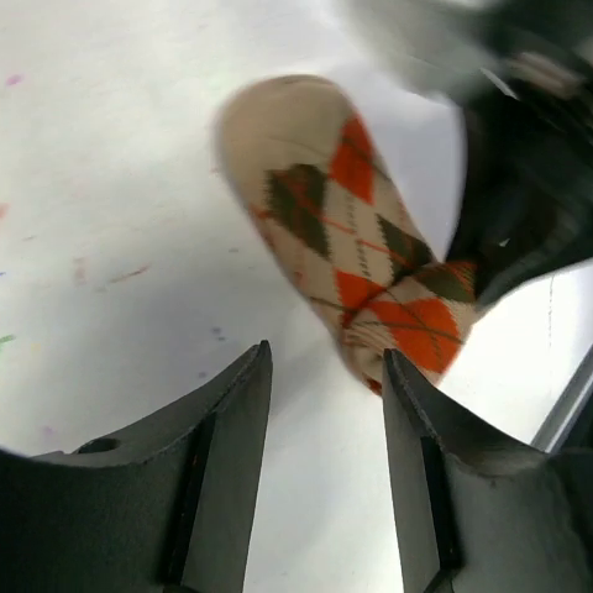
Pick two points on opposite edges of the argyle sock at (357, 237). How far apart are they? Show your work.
True size ≈ 14.0 cm
Edges: (252, 86), (446, 366)
Size in pixels = √((446 - 252)² + (366 - 86)²) = 341 px
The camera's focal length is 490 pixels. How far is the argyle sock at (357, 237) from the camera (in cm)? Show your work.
Distance = focal length · true size / size in pixels = 490 · 14.0 / 341 = 20.1 cm
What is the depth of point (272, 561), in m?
0.191
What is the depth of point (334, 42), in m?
0.229
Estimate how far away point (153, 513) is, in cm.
6.0
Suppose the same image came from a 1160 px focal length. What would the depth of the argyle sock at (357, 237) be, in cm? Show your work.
Distance = focal length · true size / size in pixels = 1160 · 14.0 / 341 = 47.6 cm
